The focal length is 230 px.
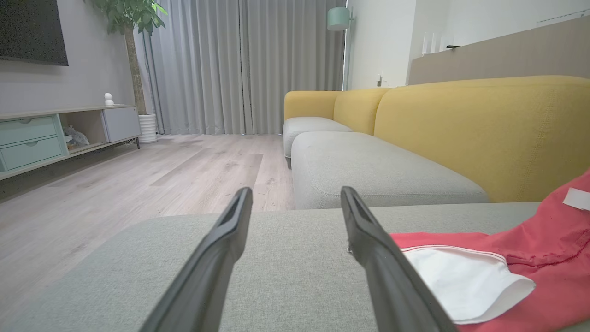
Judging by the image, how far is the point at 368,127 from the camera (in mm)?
1718

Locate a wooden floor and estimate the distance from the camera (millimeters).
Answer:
(138, 184), 1543 millimeters

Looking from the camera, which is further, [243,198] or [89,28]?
[89,28]

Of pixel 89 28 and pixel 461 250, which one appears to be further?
pixel 89 28

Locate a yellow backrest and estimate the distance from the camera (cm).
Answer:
[484, 133], 73.0 cm

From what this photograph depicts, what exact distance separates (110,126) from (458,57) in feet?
9.243

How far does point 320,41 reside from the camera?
3.333 m

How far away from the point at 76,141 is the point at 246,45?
8.029 feet

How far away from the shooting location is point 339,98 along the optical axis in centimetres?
255.1

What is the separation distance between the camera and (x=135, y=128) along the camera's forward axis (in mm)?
2442

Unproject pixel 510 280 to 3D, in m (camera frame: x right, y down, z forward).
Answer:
(0.205, 0.099, 0.203)

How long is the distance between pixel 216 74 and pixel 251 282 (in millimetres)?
3690

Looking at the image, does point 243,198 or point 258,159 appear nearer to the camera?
point 243,198

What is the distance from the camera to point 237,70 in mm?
3369

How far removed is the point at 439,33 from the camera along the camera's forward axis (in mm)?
1643

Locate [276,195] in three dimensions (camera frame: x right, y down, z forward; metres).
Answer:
(-0.115, 0.123, 1.398)

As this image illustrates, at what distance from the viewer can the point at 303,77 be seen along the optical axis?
347.5 centimetres

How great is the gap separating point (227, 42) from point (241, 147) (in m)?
1.745

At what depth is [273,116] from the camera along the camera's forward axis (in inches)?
142.27

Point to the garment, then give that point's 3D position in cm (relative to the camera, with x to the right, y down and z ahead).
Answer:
(544, 257), at (30.9, 10.2, 26.1)
